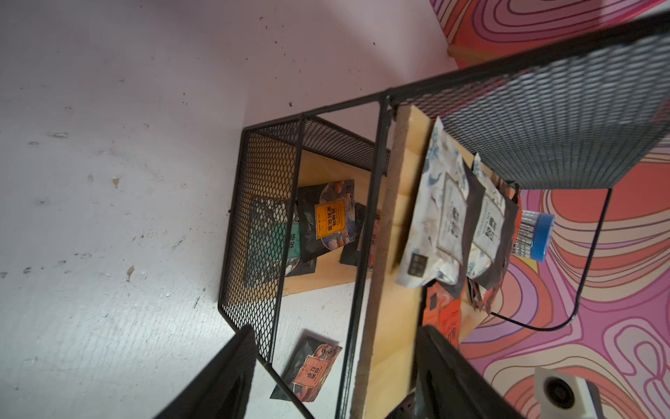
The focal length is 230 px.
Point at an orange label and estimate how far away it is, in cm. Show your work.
Position in the image: (331, 215)
Endpoints: (329, 202), (331, 233)
Size in the image = sqrt((331 - 329)^2 + (233 - 202)^2) = 31 px
True size: about 3.6 cm
Depth = focal length * true size / size in the image = 230 * 3.6 / 31 = 26.7 cm
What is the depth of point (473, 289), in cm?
19.8
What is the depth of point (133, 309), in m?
0.176
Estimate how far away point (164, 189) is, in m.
0.179
